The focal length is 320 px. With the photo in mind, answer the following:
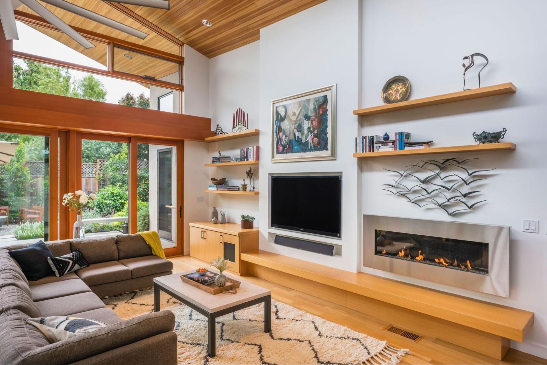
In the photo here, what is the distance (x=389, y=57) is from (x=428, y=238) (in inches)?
79.1

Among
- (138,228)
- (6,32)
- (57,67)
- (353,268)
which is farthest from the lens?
(138,228)

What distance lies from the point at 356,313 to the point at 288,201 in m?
1.73

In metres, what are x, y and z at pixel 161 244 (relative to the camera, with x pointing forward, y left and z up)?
(5.71, 2.01, -1.12)

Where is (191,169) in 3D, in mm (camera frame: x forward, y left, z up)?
(6145, 1602, 260)

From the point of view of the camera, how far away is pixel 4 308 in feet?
5.96

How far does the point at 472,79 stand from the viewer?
9.70ft

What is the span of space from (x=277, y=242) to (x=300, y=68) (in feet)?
8.27

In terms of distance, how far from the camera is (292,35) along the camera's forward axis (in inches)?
178

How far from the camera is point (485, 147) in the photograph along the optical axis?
2.67 metres

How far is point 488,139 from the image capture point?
2711 millimetres

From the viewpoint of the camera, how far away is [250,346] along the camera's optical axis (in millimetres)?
2738

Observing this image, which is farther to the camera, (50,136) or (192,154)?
(192,154)

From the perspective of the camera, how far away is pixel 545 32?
258 cm

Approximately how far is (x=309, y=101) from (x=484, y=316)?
3.00 metres

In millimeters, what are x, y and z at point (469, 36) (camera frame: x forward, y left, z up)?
(2973, -1846, 1368)

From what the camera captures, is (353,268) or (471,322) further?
(353,268)

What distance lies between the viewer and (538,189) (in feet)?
8.53

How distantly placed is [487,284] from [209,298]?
242cm

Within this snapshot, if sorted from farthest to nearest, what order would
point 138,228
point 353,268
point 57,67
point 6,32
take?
point 138,228
point 57,67
point 353,268
point 6,32

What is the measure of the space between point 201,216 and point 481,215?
480 cm

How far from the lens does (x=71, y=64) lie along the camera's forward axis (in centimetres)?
476

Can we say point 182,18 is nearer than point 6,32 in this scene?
No
